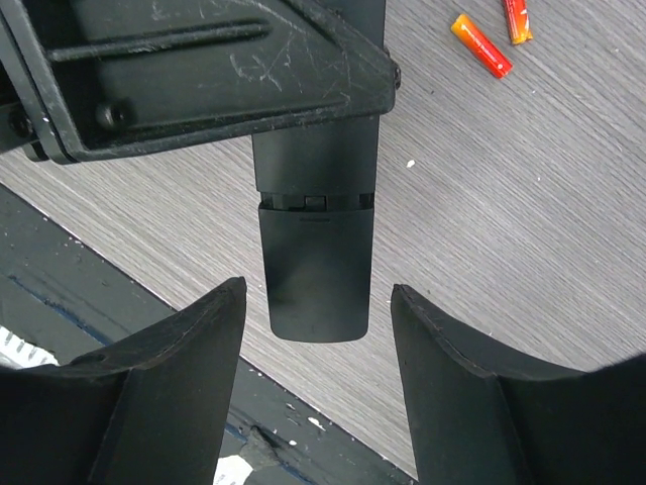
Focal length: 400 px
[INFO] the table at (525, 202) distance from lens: 255 mm
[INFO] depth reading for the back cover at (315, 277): 135 mm
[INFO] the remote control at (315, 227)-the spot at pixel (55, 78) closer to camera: The spot at pixel (55, 78)
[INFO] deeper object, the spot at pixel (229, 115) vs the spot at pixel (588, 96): The spot at pixel (588, 96)
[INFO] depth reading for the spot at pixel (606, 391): 41 mm
